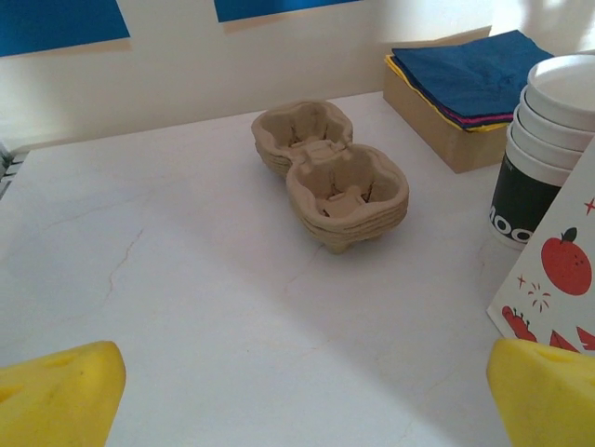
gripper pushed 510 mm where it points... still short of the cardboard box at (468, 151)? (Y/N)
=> N
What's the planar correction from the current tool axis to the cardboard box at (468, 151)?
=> right: 192 mm, then down: 35 mm
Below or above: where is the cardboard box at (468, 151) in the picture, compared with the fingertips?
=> above
